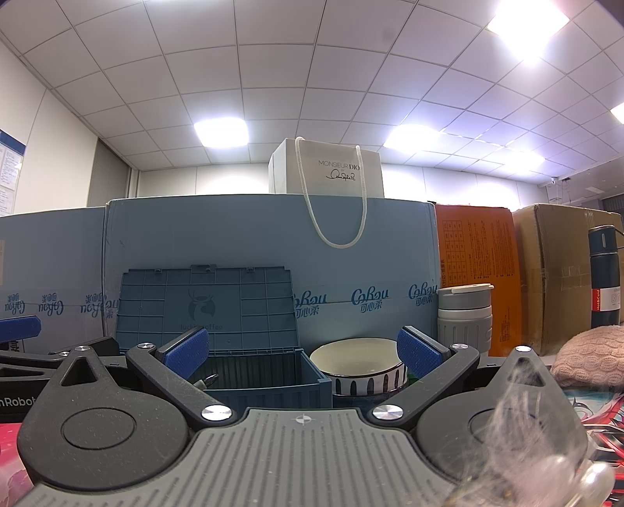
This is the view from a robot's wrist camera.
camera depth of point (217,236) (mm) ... 332
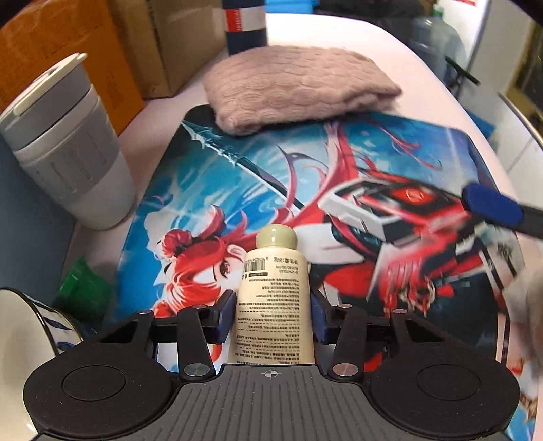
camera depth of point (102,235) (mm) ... 192
